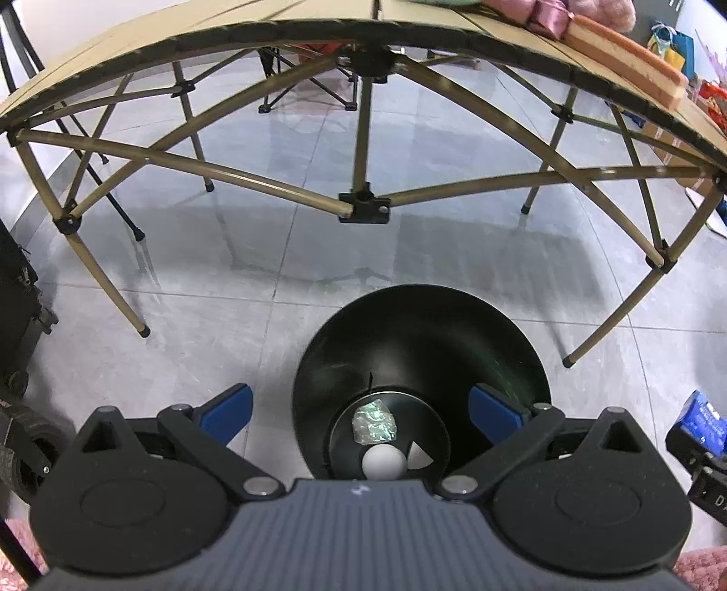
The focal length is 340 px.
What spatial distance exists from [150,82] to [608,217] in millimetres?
2276

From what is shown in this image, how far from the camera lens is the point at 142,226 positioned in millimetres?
714

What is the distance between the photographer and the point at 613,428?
0.246 ft

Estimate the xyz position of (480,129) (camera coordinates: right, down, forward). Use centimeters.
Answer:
(40.9, -60.5, 101.3)

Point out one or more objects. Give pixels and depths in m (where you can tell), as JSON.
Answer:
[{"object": "small white scrap", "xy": [418, 457], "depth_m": 0.459}, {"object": "pack", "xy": [700, 420]}, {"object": "crumpled clear wrapper", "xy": [373, 420]}, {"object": "white ball", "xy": [384, 463], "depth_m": 0.432}]

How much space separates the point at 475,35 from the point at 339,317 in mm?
234

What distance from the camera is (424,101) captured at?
1.108 meters

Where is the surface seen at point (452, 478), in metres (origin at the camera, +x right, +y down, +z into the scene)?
(0.019, 0.036, 0.063)

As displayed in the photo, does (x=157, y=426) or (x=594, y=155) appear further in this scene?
(x=594, y=155)

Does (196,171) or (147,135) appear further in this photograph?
(147,135)

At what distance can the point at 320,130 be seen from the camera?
0.945 meters

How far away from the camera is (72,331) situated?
1.798 ft

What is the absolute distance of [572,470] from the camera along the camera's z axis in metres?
0.057

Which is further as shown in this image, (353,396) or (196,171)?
(353,396)

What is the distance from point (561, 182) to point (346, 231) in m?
0.504

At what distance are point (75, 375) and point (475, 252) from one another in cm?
89.4

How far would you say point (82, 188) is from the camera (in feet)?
2.694

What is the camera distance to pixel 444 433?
0.485 meters
